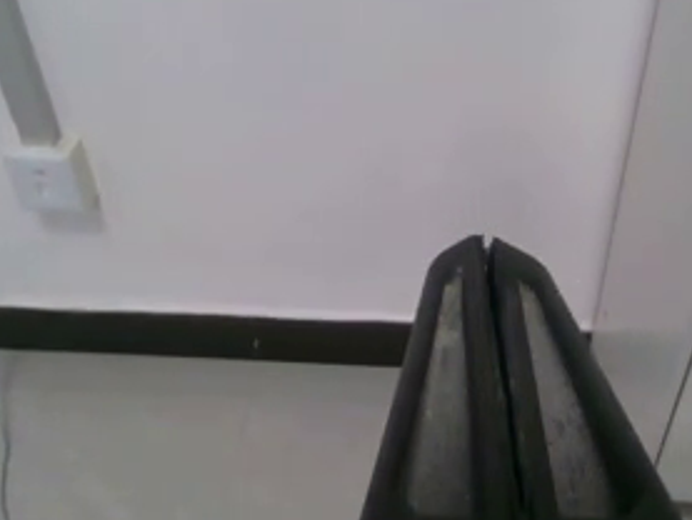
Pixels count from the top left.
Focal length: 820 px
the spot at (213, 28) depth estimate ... 61 centimetres
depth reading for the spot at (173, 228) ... 74 centimetres
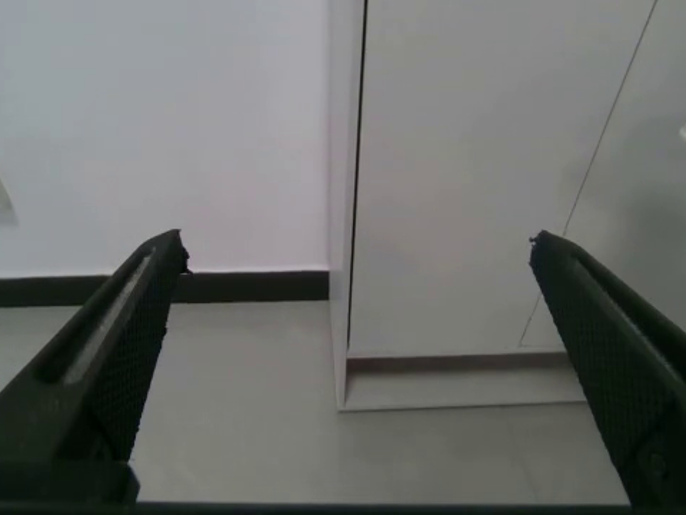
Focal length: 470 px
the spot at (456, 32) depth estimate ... 34 centimetres
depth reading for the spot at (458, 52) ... 35 centimetres
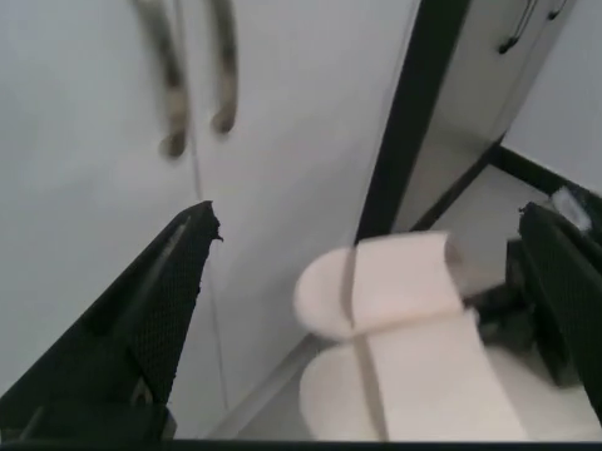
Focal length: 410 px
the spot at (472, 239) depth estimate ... 119 centimetres
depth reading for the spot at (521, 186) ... 140 centimetres
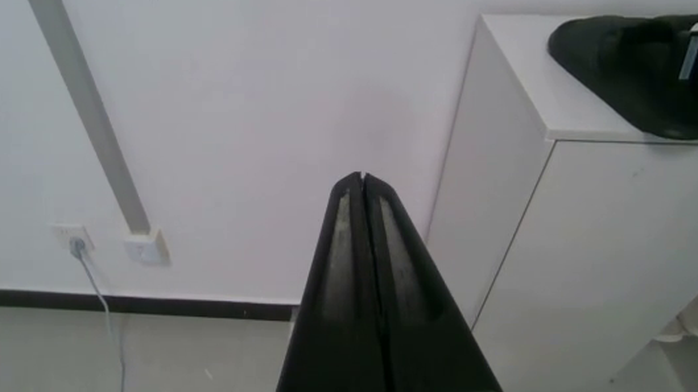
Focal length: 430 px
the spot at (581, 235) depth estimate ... 37 centimetres
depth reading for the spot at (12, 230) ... 70 centimetres
